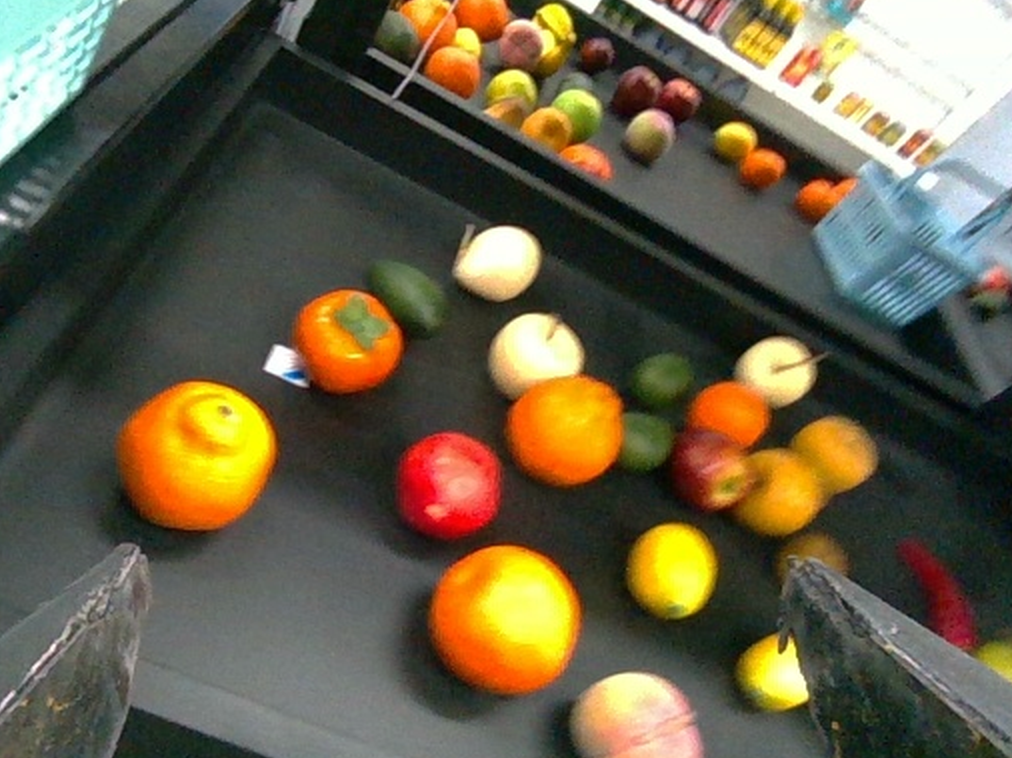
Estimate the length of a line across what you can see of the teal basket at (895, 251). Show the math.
Physical size ≈ 26.6 cm
Edge pixels: (855, 188), (973, 281)
Apparent size = √((973 - 855)² + (281 - 188)²) = 150 px
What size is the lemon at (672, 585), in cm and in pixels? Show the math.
Physical size ≈ 8.1 cm
Edge pixels: (672, 523), (672, 619)
Apparent size = 619 - 523 = 96 px
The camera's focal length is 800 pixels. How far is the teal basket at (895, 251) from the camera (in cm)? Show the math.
Depth = focal length × physical size / apparent size = 800 × 26.6 / 150 = 141.9 cm
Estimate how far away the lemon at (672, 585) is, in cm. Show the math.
Depth = focal length × physical size / apparent size = 800 × 8.1 / 96 = 67.5 cm
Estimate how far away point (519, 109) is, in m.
1.081
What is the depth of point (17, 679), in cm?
7.3
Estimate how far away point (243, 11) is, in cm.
70.6
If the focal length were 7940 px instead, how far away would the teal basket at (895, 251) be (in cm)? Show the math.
Depth = focal length × physical size / apparent size = 7940 × 26.6 / 150 = 1408.0 cm
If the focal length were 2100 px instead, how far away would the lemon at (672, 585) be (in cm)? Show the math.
Depth = focal length × physical size / apparent size = 2100 × 8.1 / 96 = 177.2 cm
